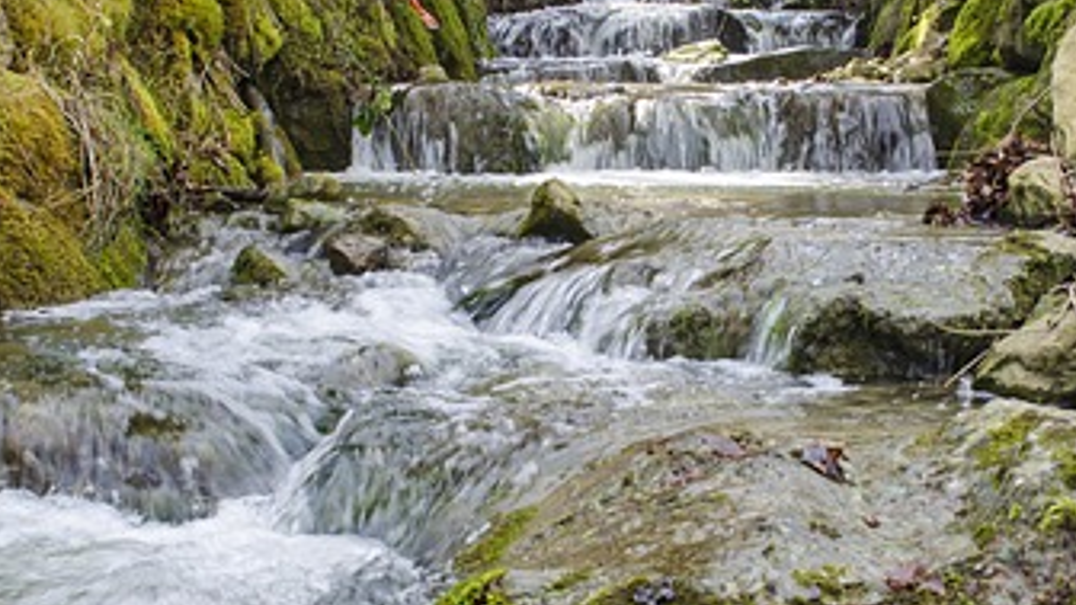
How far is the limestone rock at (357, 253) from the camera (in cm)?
720.9
